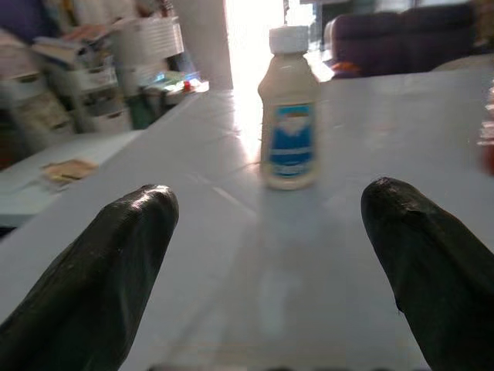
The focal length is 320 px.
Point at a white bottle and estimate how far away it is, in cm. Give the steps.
Pixel: (289, 88)
Edges: (289, 26), (289, 189)
Size in the image = 189 - 26 = 163 px
Physical size ~ 14.1 cm
Distance = focal length * physical size / size in the image = 320 * 14.1 / 163 = 27.7 cm
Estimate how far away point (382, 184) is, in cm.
9.4
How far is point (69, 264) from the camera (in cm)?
6.0
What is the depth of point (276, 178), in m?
0.302
